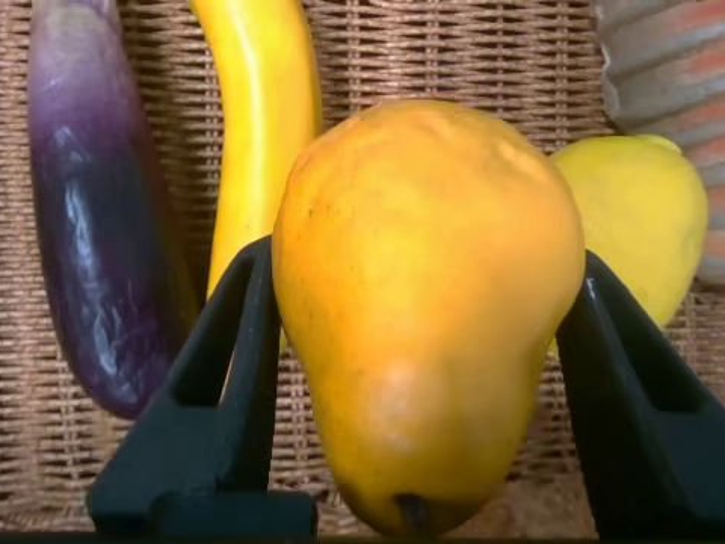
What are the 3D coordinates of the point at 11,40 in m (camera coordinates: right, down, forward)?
(-0.129, -0.085, 0.184)

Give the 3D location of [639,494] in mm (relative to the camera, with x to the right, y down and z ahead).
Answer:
(43, 35, 74)

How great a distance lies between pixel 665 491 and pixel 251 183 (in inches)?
4.95

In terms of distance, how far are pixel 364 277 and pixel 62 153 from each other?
0.115 metres

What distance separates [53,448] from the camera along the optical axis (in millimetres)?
187

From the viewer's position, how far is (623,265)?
0.137 metres

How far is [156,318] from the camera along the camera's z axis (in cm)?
14.4

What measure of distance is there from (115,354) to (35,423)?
0.249 ft

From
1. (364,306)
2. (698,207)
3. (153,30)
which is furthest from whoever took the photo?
(153,30)

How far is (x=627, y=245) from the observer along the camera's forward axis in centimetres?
13.7

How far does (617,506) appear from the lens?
8.2 centimetres

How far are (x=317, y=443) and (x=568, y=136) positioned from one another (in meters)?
0.158

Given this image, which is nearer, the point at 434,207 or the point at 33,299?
the point at 434,207

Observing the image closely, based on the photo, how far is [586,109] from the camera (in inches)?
7.67

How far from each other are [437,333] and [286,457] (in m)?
0.143

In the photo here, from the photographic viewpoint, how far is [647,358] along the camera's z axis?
87 millimetres

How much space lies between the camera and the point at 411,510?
76 mm

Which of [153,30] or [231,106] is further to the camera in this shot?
[153,30]

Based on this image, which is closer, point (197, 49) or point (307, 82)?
point (307, 82)

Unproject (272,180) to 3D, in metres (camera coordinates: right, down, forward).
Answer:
(-0.027, -0.027, 0.147)

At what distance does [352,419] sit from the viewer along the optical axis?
7.5cm

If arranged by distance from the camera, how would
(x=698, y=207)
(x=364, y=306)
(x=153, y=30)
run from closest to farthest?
(x=364, y=306) < (x=698, y=207) < (x=153, y=30)

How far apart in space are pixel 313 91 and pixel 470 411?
0.115 meters
